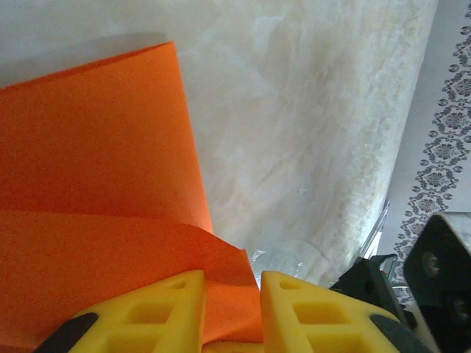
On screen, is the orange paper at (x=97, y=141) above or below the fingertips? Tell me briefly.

The orange paper at (x=97, y=141) appears above the fingertips in the camera image.

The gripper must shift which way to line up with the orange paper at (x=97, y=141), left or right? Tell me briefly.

Left for the orange paper at (x=97, y=141).

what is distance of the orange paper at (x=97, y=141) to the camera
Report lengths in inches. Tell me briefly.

Approximately 2.5 in.

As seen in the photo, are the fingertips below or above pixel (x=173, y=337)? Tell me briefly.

In the photo, the fingertips are above pixel (x=173, y=337).

